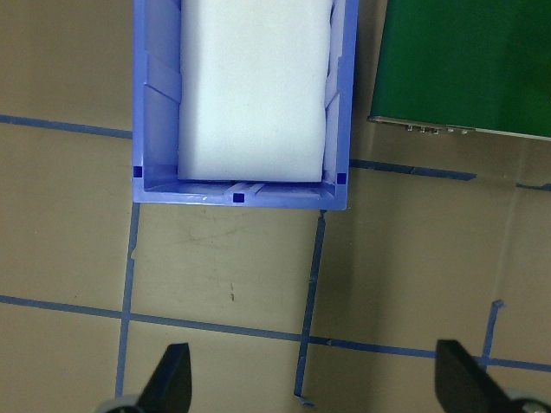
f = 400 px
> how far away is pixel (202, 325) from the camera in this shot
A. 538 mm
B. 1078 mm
A. 538 mm
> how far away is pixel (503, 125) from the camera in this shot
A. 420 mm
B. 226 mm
A. 420 mm
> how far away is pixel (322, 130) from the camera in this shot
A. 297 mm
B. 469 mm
B. 469 mm
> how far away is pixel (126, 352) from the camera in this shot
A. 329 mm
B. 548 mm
B. 548 mm
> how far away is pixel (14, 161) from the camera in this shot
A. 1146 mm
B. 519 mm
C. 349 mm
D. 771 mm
B. 519 mm
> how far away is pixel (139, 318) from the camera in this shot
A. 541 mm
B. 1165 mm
A. 541 mm
